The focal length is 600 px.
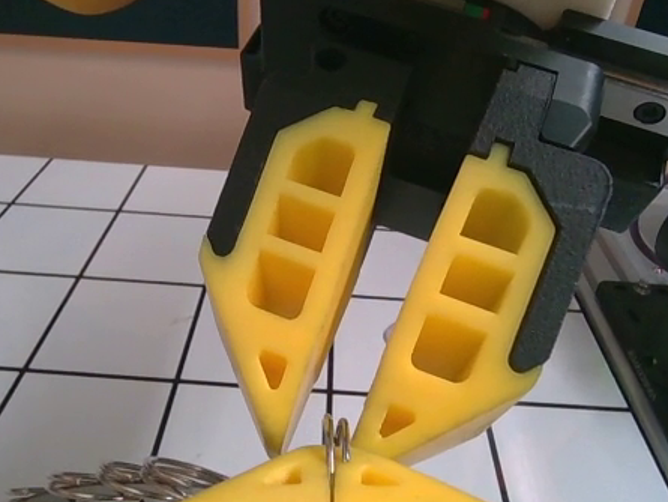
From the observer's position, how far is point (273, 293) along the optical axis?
0.379ft

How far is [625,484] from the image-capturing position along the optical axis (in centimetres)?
34.4

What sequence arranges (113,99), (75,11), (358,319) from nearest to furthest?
(358,319)
(75,11)
(113,99)

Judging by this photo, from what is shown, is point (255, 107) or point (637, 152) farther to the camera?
point (637, 152)

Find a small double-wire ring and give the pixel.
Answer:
(335,441)

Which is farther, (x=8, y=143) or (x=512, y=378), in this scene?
(x=8, y=143)

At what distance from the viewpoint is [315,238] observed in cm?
11.5

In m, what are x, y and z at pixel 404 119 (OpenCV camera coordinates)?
(0.016, -0.029, 0.133)

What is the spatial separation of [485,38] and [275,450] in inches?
3.43

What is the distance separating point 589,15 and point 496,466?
0.288 m

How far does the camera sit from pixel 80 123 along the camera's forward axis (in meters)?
0.658

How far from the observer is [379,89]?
116mm

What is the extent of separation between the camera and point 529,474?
344mm

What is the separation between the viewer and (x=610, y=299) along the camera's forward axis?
47.3cm

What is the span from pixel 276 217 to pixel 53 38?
60.8 cm

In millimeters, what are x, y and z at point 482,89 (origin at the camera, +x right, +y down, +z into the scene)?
(30, -33, 122)

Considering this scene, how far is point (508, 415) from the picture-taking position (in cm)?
38.0

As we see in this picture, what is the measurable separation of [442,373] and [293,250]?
0.037m
